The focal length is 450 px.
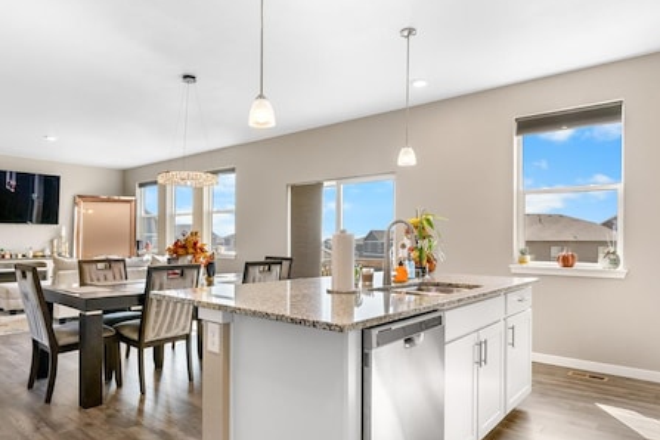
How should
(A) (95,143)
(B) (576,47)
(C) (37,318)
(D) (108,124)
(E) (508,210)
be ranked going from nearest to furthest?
(C) (37,318), (B) (576,47), (E) (508,210), (D) (108,124), (A) (95,143)

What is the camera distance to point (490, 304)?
8.69 ft

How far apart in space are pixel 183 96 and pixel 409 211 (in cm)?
277

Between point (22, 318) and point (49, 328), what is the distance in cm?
382

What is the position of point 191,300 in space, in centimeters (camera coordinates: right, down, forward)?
(-58, 34, 185)

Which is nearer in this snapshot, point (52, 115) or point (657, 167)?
point (657, 167)

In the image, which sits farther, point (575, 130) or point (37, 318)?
point (575, 130)

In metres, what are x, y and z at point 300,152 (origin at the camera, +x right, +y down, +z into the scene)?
(-0.42, -0.93, 6.25)

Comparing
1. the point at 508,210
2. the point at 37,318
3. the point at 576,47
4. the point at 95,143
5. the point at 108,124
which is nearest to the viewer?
the point at 37,318

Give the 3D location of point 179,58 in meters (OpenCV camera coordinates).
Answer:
(-1.25, -1.33, 3.66)

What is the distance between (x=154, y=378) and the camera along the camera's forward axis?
3.64m

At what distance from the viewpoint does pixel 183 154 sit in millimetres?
7702

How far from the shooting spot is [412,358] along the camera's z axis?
182 centimetres

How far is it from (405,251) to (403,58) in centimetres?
162

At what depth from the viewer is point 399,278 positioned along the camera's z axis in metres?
2.97

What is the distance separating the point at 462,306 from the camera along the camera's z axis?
2.29 metres

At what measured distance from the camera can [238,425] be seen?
1845mm

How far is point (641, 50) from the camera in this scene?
3.84m

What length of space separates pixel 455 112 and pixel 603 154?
140 cm

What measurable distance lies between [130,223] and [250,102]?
5341 millimetres

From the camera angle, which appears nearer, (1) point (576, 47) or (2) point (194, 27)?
(2) point (194, 27)

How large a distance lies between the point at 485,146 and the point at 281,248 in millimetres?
3030

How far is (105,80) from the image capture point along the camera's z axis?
4.11 meters
